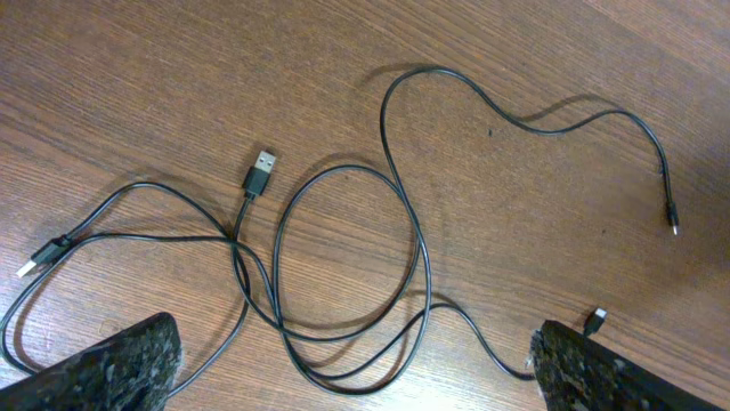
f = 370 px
Q: What's the straight-line gap from fingertip to the small plug at (51,251) in mm? Answer in JSON.
A: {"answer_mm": 244}
